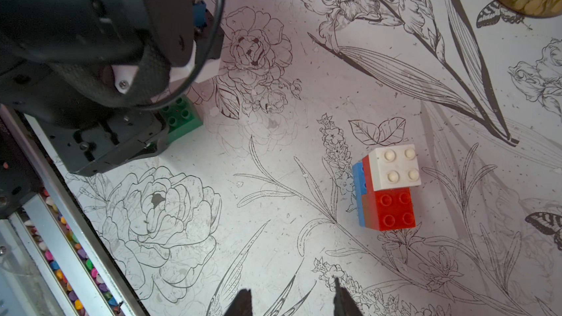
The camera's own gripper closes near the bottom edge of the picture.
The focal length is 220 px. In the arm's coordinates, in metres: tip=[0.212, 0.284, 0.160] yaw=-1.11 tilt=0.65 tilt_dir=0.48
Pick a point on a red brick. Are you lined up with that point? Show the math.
Red brick: at (390, 209)
Where the gripper would land if it went straight down: (296, 253)
Error right in the picture ≈ 0.081 m
Error up in the picture ≈ 0.041 m
Picture right, in the arm's axes = (cos(yaw), sin(yaw)) = (cos(-1.11), sin(-1.11)) = (0.445, -0.896)
Picture up, in the arm's axes = (-sin(yaw), cos(yaw)) = (0.896, 0.445)
Move = error right × picture right + error up × picture up = 0.081 × (0.445, -0.896) + 0.041 × (0.896, 0.445) = (0.073, -0.054) m
Goal = tip + move = (0.212, 0.284) + (0.073, -0.054) = (0.285, 0.230) m
Distance to move = √(0.073² + (-0.054)²) = 0.091 m
Lined up (within 0.02 m)? 0.091 ≥ 0.02, so no
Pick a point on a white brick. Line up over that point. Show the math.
White brick: at (398, 166)
Where the gripper would land if it went straight down: (296, 253)
Error right in the picture ≈ 0.081 m
Error up in the picture ≈ 0.073 m
Picture right, in the arm's axes = (cos(yaw), sin(yaw)) = (cos(-1.11), sin(-1.11)) = (0.445, -0.896)
Picture up, in the arm's axes = (-sin(yaw), cos(yaw)) = (0.896, 0.445)
Move = error right × picture right + error up × picture up = 0.081 × (0.445, -0.896) + 0.073 × (0.896, 0.445) = (0.101, -0.040) m
Goal = tip + move = (0.212, 0.284) + (0.101, -0.040) = (0.313, 0.244) m
Distance to move = √(0.101² + (-0.040)²) = 0.109 m
Already lined up (within 0.02 m)? 0.109 ≥ 0.02, so no
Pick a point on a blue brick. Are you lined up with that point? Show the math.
Blue brick: at (358, 190)
Where the gripper would land if it went straight down: (296, 253)
Error right in the picture ≈ 0.067 m
Error up in the picture ≈ 0.063 m
Picture right, in the arm's axes = (cos(yaw), sin(yaw)) = (cos(-1.11), sin(-1.11)) = (0.445, -0.896)
Picture up, in the arm's axes = (-sin(yaw), cos(yaw)) = (0.896, 0.445)
Move = error right × picture right + error up × picture up = 0.067 × (0.445, -0.896) + 0.063 × (0.896, 0.445) = (0.086, -0.032) m
Goal = tip + move = (0.212, 0.284) + (0.086, -0.032) = (0.298, 0.252) m
Distance to move = √(0.086² + (-0.032)²) = 0.092 m
Lined up (within 0.02 m)? 0.092 ≥ 0.02, so no
